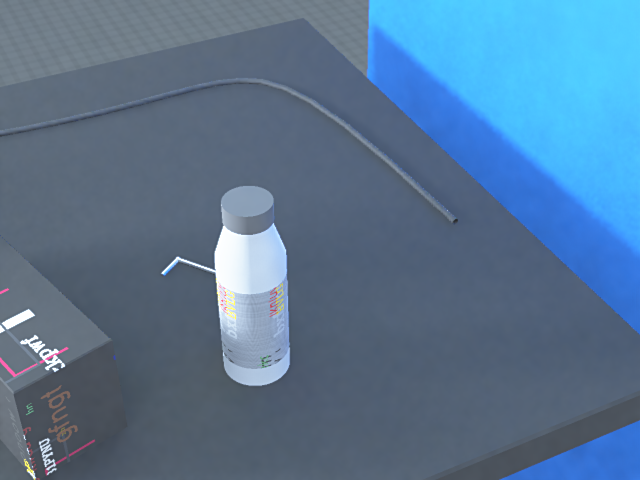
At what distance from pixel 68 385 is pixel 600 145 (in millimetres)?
450

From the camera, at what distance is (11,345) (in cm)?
59.3

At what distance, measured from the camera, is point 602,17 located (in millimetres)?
775

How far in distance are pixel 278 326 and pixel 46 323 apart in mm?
137

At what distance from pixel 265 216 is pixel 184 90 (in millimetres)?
380

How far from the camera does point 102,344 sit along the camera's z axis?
594mm

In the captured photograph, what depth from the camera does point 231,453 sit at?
24.64 inches

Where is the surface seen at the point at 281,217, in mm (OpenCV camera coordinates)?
(-29, -17, 807)

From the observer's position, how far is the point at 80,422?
0.611 m

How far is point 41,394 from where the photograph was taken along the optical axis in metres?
0.579

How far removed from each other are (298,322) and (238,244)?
12.4 cm

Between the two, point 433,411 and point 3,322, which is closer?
point 3,322

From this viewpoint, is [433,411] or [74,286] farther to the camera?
[74,286]

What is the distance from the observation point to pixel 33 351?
58.9cm

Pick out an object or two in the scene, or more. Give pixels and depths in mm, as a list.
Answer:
- hex key (186, 263): 761 mm

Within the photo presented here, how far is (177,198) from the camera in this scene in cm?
82.7

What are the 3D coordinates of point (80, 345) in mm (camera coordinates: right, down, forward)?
(-134, 59, 593)

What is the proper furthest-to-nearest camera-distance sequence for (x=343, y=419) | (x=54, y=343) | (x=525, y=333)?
(x=525, y=333) > (x=343, y=419) > (x=54, y=343)
